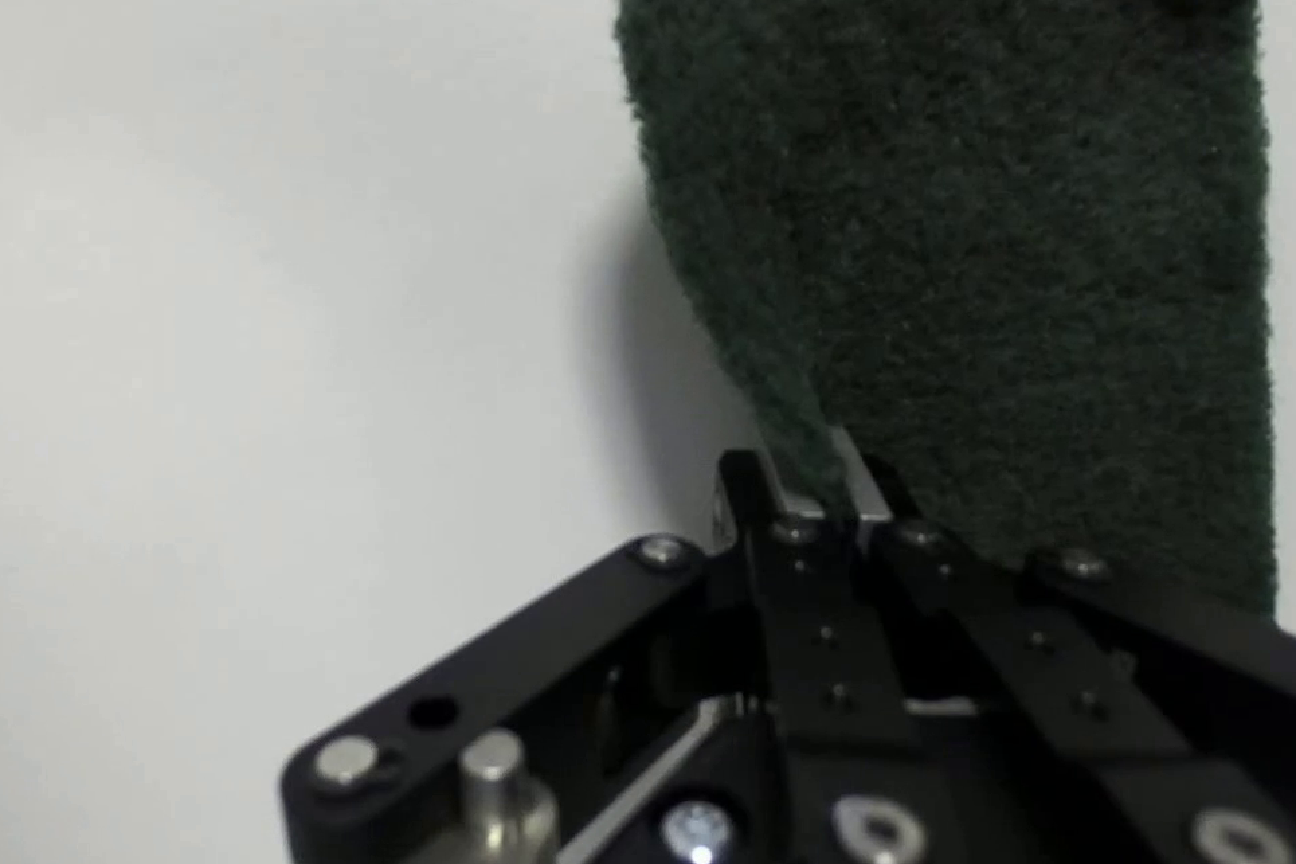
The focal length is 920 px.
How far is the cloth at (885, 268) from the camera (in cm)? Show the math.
Physical size: about 9.9 cm
Opposite edges: (674, 268), (1267, 268)
Size in the image = 1267 - 674 = 593 px
Distance from the camera = focal length * physical size / size in the image = 920 * 9.9 / 593 = 15.4 cm
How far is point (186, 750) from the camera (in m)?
0.183
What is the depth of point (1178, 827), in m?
0.071
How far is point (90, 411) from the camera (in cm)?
16.9
